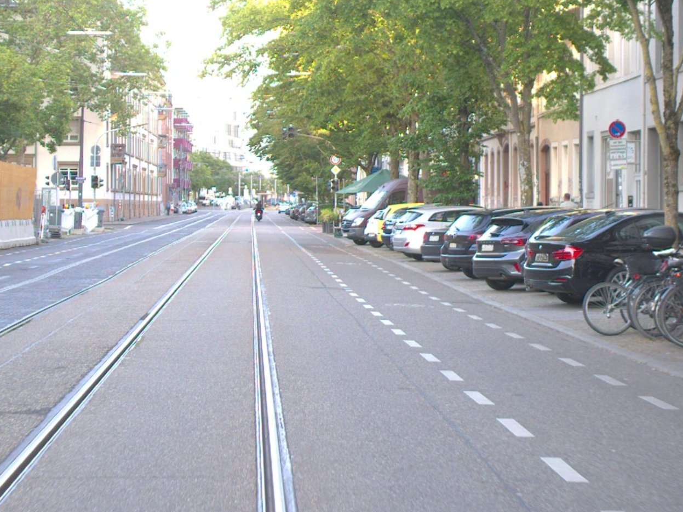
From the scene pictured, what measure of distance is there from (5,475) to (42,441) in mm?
1571

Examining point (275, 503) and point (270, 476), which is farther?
point (270, 476)

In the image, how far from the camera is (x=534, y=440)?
12.3 meters

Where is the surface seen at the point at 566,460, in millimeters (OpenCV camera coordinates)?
(1346, 1218, 11346)

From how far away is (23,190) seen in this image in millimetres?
65379

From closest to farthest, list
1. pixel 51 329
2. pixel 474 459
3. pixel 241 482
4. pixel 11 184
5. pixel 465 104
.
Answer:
pixel 241 482
pixel 474 459
pixel 51 329
pixel 465 104
pixel 11 184

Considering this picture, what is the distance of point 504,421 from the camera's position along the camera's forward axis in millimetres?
13336

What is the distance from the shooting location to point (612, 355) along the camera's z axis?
66.4 ft

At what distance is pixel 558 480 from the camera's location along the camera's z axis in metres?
10.6

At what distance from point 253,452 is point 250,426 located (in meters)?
1.26

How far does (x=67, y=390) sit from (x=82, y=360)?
2.89 m

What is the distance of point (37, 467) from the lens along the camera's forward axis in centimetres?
1100

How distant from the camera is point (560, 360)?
19.1 m

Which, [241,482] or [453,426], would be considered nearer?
[241,482]

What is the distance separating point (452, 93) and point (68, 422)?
134ft

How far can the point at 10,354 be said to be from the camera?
18.7 metres

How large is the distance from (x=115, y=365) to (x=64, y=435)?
17.6ft

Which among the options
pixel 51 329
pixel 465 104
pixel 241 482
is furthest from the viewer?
pixel 465 104

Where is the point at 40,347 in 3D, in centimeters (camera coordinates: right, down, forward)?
(-313, 95, 1945)

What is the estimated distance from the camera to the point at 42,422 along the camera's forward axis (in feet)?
42.5

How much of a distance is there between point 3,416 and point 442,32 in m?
31.7

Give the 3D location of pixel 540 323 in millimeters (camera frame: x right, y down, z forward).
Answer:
(2690, 910, 25567)

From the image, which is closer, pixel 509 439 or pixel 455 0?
pixel 509 439
